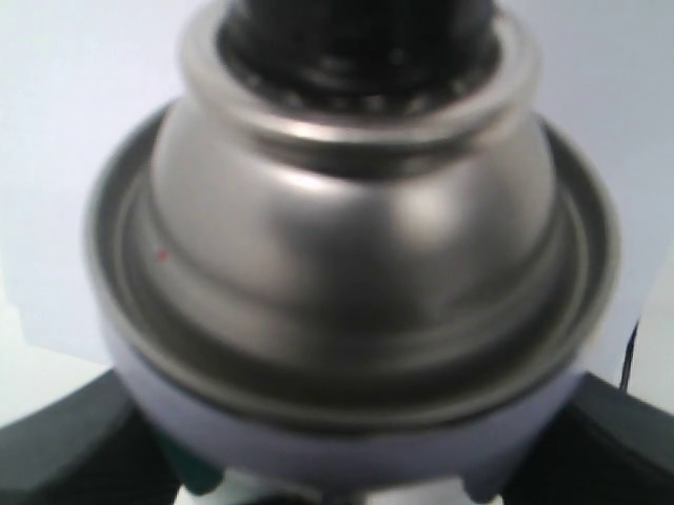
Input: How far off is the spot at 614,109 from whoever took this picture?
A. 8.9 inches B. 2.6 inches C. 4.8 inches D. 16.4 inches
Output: C. 4.8 inches
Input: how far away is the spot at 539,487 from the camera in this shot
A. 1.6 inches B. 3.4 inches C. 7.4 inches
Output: B. 3.4 inches
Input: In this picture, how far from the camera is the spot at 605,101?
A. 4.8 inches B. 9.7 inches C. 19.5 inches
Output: A. 4.8 inches
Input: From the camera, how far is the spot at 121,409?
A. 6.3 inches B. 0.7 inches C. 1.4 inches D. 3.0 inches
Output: D. 3.0 inches
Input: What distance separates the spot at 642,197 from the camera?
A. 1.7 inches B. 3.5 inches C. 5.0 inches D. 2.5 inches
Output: C. 5.0 inches
